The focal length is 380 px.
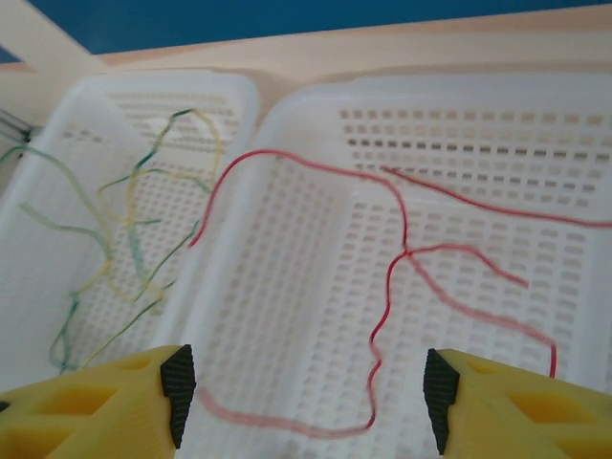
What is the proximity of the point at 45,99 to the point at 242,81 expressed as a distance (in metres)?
0.375

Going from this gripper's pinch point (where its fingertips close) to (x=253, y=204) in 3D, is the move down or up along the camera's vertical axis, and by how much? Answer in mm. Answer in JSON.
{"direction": "up", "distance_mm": 51}

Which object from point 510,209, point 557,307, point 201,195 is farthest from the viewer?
point 201,195

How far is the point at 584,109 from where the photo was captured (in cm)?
19.5

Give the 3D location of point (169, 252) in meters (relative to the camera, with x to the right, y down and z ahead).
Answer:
(-0.142, 0.025, 0.397)

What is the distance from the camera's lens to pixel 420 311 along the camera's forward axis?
0.915 ft

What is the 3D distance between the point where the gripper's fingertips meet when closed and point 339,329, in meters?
0.210

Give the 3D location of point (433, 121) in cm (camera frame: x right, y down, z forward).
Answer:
(8.4, -6.9, 24.2)

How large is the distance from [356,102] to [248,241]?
119 mm

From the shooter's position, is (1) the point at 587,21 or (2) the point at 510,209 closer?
(1) the point at 587,21

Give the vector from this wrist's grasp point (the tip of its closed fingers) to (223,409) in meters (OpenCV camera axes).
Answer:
(-0.056, 0.089, 0.160)

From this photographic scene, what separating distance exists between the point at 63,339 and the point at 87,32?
0.313m

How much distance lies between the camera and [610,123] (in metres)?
0.196

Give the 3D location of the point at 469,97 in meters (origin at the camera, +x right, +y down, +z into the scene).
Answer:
(0.096, -0.077, 0.217)

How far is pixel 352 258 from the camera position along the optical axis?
31.3 cm

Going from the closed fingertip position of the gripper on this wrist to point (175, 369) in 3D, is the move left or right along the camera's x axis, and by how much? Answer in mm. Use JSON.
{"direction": "left", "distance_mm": 30}

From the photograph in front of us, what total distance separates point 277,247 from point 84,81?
0.295 meters

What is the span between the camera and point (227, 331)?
25.2cm

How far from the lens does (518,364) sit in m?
0.244

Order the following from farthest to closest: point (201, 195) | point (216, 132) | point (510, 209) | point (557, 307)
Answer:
1. point (201, 195)
2. point (216, 132)
3. point (510, 209)
4. point (557, 307)

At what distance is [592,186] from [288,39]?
0.223 metres

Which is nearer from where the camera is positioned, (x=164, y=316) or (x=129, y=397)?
(x=129, y=397)

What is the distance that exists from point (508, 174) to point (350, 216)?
4.92 inches

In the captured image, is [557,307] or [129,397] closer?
[129,397]

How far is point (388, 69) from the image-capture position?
259 millimetres

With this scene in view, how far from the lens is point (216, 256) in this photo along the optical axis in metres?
0.249

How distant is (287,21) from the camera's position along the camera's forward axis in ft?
0.814
